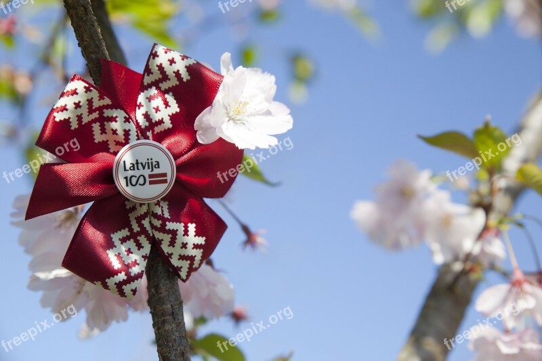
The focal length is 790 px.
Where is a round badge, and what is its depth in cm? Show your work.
Position in the image: (144, 171)
Opposite edges: (133, 200), (155, 141)
Size in the image = sqrt((155 - 133)^2 + (200 - 141)^2) = 63 px
Physical size: about 2.4 cm
Depth = focal length * physical size / size in the image = 790 * 2.4 / 63 = 30.1 cm
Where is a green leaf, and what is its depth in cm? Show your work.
Position in the image: (453, 143)
Opposite edges: (418, 135), (477, 150)
Size in the image = sqrt((477 - 418)^2 + (150 - 135)^2) = 61 px
Physical size: about 3.8 cm
Depth = focal length * physical size / size in the image = 790 * 3.8 / 61 = 49.2 cm
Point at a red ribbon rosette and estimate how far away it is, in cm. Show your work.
Position in the image: (97, 156)
Opposite edges: (121, 296), (154, 46)
Size in the image = sqrt((154 - 121)^2 + (296 - 46)^2) = 252 px
Physical size: about 9.8 cm
Depth = focal length * physical size / size in the image = 790 * 9.8 / 252 = 30.7 cm
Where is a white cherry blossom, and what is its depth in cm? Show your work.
Position in the image: (244, 110)
Opposite edges: (195, 129), (274, 95)
Size in the image = sqrt((274 - 195)^2 + (129 - 95)^2) = 86 px
Physical size: about 3.4 cm
Depth = focal length * physical size / size in the image = 790 * 3.4 / 86 = 31.2 cm
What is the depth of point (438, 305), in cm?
52.3
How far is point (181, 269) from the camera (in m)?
0.305
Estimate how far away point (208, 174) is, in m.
0.317
